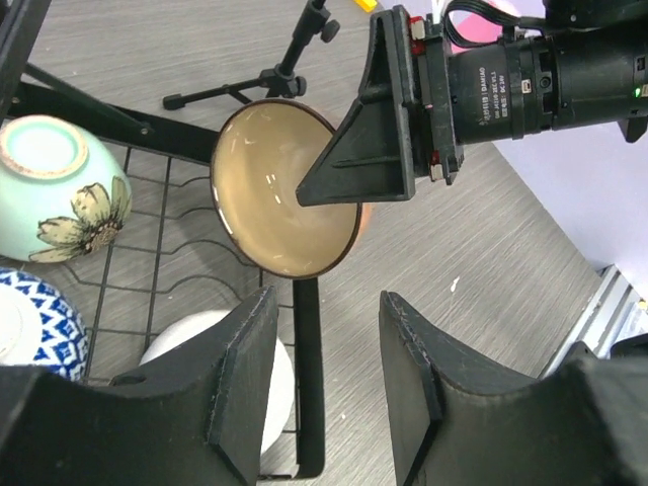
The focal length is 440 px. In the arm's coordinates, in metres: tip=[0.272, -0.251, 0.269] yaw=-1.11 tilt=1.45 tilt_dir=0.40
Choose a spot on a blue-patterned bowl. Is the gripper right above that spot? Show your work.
Blue-patterned bowl: at (1, 319)
Going straight down, the gripper lands at: (192, 422)
Error right in the picture: about -0.128 m
Error up in the picture: about 0.034 m
Picture right, in the arm's axes = (cos(yaw), sin(yaw)) = (cos(-1.11), sin(-1.11)) = (0.445, -0.896)
Picture up, in the arm's axes = (-sin(yaw), cos(yaw)) = (0.896, 0.445)
Move = error right * picture right + error up * picture up = -0.128 * (0.445, -0.896) + 0.034 * (0.896, 0.445) = (-0.026, 0.130) m
Goal = tip + move = (0.272, -0.251) + (-0.026, 0.130) = (0.246, -0.121) m
Length of the move = sqrt((-0.026)^2 + 0.130^2) = 0.133 m
Lined up (within 0.02 m)? 0.133 >= 0.02, so no
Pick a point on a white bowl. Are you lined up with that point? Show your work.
White bowl: at (281, 394)
Going straight down, the gripper lands at: (192, 422)
Error right in the picture: about 0.048 m
Error up in the picture: about 0.012 m
Picture right, in the arm's axes = (cos(yaw), sin(yaw)) = (cos(-1.11), sin(-1.11)) = (0.445, -0.896)
Picture up, in the arm's axes = (-sin(yaw), cos(yaw)) = (0.896, 0.445)
Move = error right * picture right + error up * picture up = 0.048 * (0.445, -0.896) + 0.012 * (0.896, 0.445) = (0.032, -0.038) m
Goal = tip + move = (0.272, -0.251) + (0.032, -0.038) = (0.304, -0.289) m
Length of the move = sqrt(0.032^2 + (-0.038)^2) = 0.050 m
Lined up (within 0.02 m)? 0.050 >= 0.02, so no
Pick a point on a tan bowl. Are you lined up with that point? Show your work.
Tan bowl: at (294, 238)
Going straight down, the gripper lands at: (192, 422)
Error right in the picture: about 0.039 m
Error up in the picture: about 0.121 m
Picture right, in the arm's axes = (cos(yaw), sin(yaw)) = (cos(-1.11), sin(-1.11)) = (0.445, -0.896)
Picture up, in the arm's axes = (-sin(yaw), cos(yaw)) = (0.896, 0.445)
Move = error right * picture right + error up * picture up = 0.039 * (0.445, -0.896) + 0.121 * (0.896, 0.445) = (0.126, 0.019) m
Goal = tip + move = (0.272, -0.251) + (0.126, 0.019) = (0.398, -0.232) m
Length of the move = sqrt(0.126^2 + 0.019^2) = 0.127 m
Lined up (within 0.02 m)? 0.127 >= 0.02, so no
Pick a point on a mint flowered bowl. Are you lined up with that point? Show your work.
Mint flowered bowl: at (49, 210)
Going straight down, the gripper lands at: (192, 422)
Error right in the picture: about -0.130 m
Error up in the picture: about 0.116 m
Picture right, in the arm's axes = (cos(yaw), sin(yaw)) = (cos(-1.11), sin(-1.11)) = (0.445, -0.896)
Picture up, in the arm's axes = (-sin(yaw), cos(yaw)) = (0.896, 0.445)
Move = error right * picture right + error up * picture up = -0.130 * (0.445, -0.896) + 0.116 * (0.896, 0.445) = (0.046, 0.168) m
Goal = tip + move = (0.272, -0.251) + (0.046, 0.168) = (0.318, -0.083) m
Length of the move = sqrt(0.046^2 + 0.168^2) = 0.174 m
Lined up (within 0.02 m)? 0.174 >= 0.02, so no
